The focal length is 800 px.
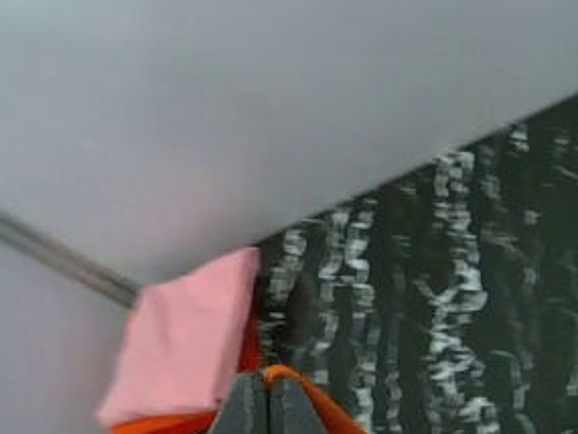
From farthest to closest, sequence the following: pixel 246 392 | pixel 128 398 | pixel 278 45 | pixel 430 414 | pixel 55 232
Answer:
pixel 55 232
pixel 128 398
pixel 278 45
pixel 430 414
pixel 246 392

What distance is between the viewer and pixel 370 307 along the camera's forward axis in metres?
0.87

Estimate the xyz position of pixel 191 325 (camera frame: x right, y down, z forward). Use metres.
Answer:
(-0.122, 0.137, 0.990)

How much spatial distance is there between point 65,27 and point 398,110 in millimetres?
351

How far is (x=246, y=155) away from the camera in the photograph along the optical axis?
0.94m

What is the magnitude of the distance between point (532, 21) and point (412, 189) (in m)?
0.24

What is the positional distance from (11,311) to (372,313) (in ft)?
1.63

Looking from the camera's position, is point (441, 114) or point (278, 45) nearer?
point (278, 45)

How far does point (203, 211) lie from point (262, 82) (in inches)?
9.83

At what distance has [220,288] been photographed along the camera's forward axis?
0.99m

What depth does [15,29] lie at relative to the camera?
0.81 meters

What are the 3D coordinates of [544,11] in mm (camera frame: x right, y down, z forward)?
(233, -187, 748)

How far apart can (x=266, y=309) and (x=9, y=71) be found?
40.7 cm

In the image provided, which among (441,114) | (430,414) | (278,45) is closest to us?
(430,414)

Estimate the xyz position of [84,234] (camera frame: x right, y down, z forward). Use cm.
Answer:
(-28.3, 2.4, 109.6)

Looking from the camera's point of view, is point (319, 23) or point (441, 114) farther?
point (441, 114)

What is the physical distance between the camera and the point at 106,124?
2.992 ft

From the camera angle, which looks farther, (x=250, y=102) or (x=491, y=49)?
(x=250, y=102)

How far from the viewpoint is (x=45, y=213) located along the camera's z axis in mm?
1061

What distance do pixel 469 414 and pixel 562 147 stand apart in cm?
28.4

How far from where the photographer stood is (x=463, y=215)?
0.84m

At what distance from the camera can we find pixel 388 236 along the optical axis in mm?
909

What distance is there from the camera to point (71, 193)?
40.24 inches
